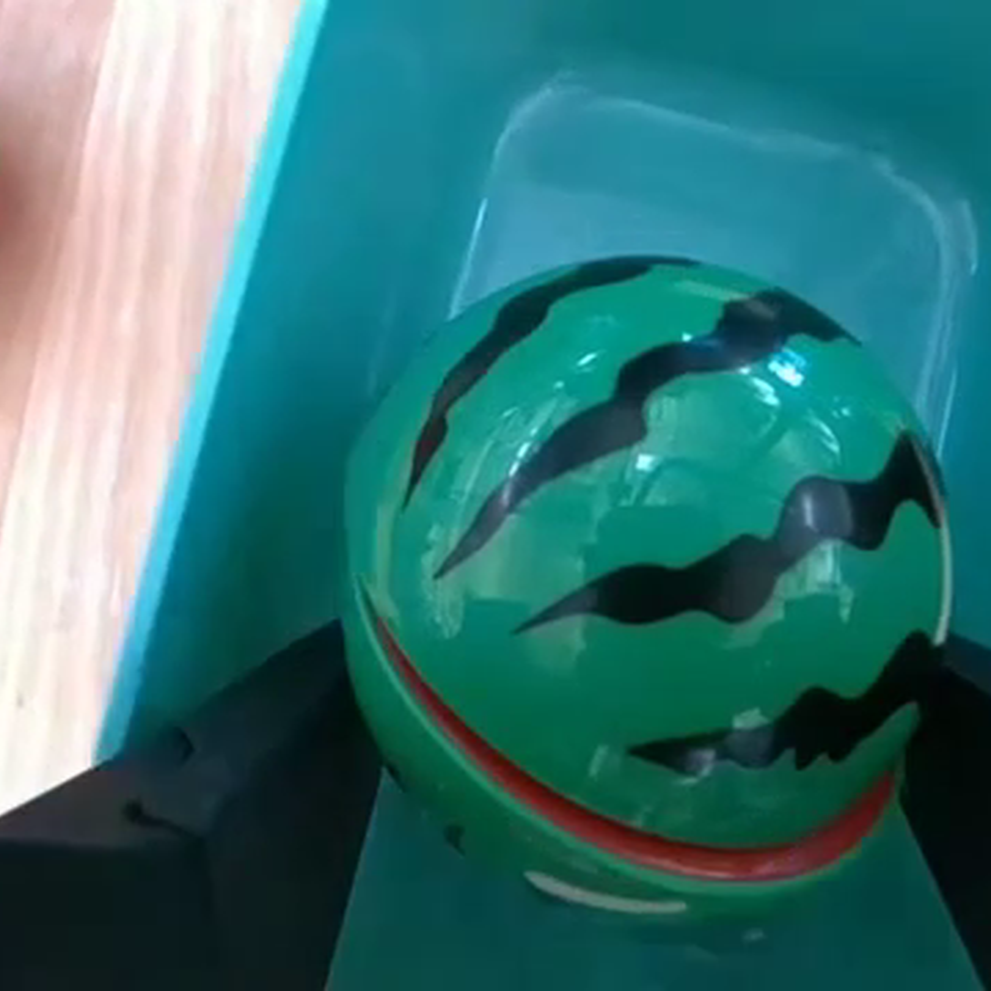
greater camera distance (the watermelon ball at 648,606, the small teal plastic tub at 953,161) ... small teal plastic tub
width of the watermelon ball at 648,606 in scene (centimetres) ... 5.1
